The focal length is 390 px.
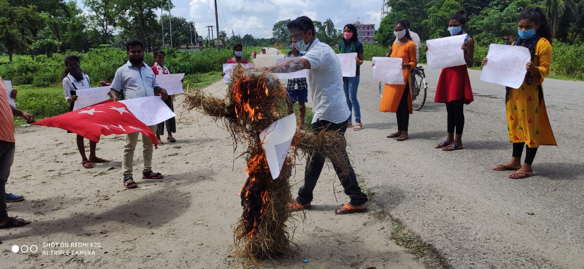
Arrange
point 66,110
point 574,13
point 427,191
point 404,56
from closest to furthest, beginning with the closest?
point 427,191 → point 404,56 → point 66,110 → point 574,13

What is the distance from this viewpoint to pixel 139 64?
17.2ft

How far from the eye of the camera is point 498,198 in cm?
412

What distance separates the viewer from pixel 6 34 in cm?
1753

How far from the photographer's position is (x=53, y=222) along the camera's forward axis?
417cm

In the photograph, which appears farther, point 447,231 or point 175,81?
point 175,81

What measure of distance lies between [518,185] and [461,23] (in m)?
2.54

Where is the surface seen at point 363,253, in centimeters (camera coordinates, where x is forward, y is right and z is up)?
(329, 60, -101)

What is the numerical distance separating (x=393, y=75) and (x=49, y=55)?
33.9 m

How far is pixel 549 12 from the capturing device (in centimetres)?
3881

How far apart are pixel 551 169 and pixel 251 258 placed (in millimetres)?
4028

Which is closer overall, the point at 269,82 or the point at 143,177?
the point at 269,82

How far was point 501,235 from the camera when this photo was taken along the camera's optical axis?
132 inches

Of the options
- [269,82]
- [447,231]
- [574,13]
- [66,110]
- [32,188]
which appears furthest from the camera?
[574,13]

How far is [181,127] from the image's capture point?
9.28 metres

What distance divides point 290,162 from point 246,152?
14.5 inches

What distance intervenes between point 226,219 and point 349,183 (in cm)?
136

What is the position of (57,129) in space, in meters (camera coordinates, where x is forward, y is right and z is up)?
(9.57, -5.78, 0.13)

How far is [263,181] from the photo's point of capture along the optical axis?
9.96 ft

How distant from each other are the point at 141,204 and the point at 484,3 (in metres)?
63.4

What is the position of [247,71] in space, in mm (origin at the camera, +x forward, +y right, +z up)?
(2744, -315, 444)

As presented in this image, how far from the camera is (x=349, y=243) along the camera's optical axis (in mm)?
3457

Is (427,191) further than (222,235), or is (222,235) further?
(427,191)
